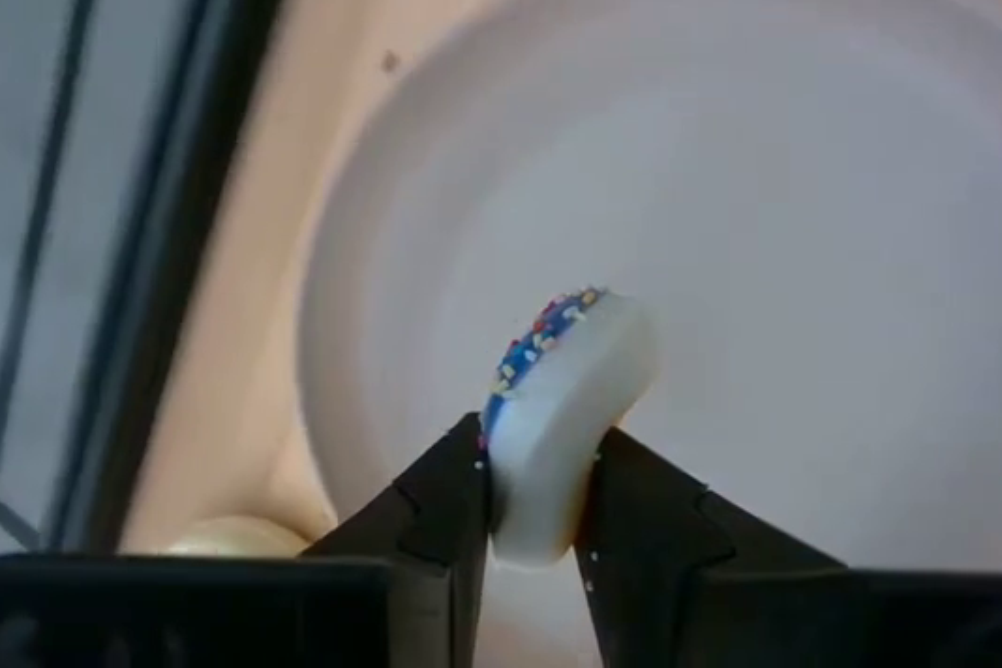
Question: What length does the sprinkled donut near (561, 415) have? Round it.
Answer: 4 cm

Question: Point to the grey plate.
Answer: (834, 239)

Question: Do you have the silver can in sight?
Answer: No

